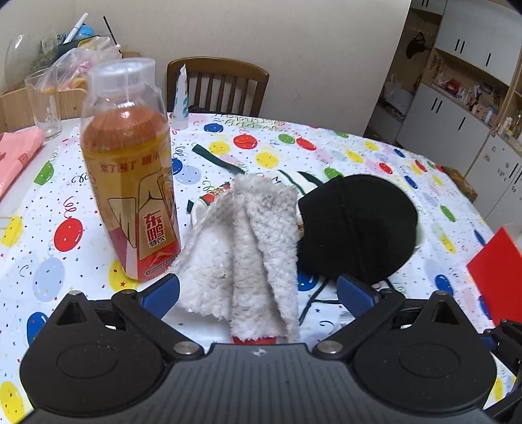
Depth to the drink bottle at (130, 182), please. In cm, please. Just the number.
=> 13.5
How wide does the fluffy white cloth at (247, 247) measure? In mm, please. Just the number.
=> 92
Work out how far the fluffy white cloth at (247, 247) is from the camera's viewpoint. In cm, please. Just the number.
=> 17.6
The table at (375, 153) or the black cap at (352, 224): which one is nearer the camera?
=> black cap
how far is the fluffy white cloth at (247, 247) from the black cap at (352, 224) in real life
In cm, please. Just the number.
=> 9.4
